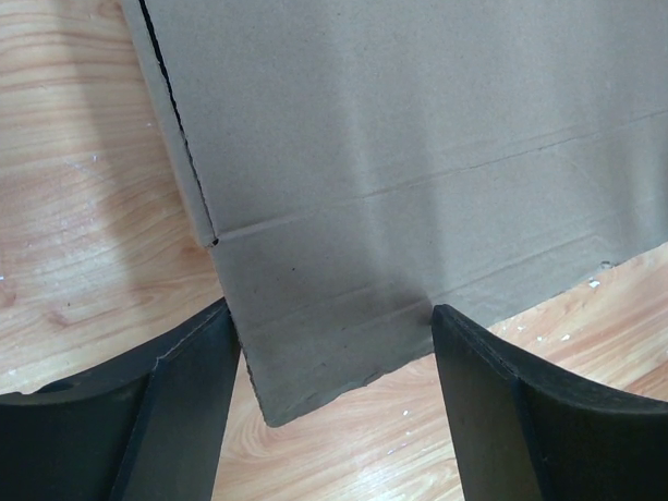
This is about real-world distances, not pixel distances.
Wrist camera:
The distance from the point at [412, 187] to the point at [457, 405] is 7.2 centimeters.
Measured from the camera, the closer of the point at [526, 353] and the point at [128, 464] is the point at [128, 464].
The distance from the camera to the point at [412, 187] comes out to 14.7 centimeters.
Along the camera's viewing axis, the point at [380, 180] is 14.2 centimeters out.
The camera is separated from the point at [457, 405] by 11.5 centimeters.
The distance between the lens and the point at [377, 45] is 14.0 centimeters.
